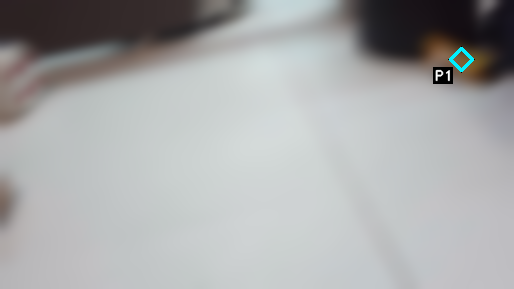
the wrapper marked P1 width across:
3.0 cm
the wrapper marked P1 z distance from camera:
47.1 cm
